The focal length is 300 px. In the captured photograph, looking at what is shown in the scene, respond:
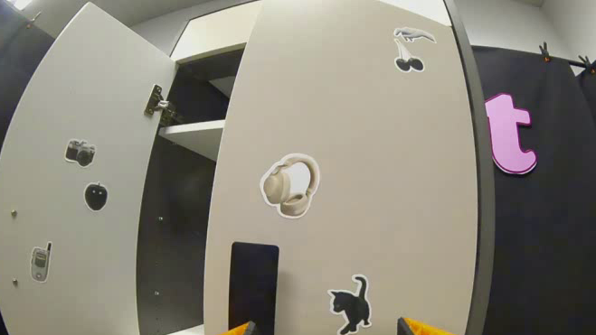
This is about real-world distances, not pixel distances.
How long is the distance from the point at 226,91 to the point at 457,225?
576 millimetres

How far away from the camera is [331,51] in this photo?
0.28m

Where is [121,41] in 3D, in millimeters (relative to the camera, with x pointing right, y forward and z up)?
(-291, 365, 238)

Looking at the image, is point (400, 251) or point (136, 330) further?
point (136, 330)

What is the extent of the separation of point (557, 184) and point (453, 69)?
2.019 feet

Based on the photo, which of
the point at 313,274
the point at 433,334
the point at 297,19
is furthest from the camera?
the point at 297,19

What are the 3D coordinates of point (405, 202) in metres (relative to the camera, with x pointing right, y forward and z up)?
(0.099, 0.251, -0.036)

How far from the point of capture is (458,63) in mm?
299

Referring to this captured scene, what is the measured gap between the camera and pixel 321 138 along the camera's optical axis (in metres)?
0.26

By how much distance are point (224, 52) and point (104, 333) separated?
0.57m

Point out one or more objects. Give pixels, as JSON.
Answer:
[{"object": "black handle", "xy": [254, 308]}]

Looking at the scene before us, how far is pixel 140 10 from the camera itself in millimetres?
1864

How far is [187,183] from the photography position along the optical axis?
1.862 feet

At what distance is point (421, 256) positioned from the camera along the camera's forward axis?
238 millimetres

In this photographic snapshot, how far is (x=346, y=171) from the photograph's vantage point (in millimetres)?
255

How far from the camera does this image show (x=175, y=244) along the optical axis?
1.713ft

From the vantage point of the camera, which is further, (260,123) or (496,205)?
(496,205)

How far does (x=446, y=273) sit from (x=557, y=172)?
26.73 inches
